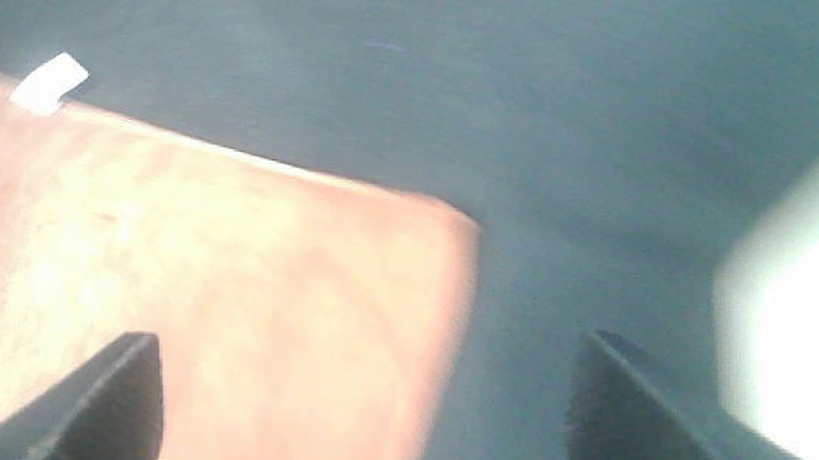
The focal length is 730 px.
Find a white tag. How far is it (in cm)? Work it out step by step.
Position in the image: (41, 89)
Endpoints: (27, 107), (74, 60)
Size in pixels = sqrt((74 - 27)^2 + (107 - 60)^2) = 66 px
Physical size ≈ 3.8 cm
Distance from the camera = focal length * physical size / size in pixels = 730 * 3.8 / 66 = 42.0 cm
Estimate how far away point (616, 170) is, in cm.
38.0
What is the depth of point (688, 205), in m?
0.371
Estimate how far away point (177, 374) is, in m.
0.360
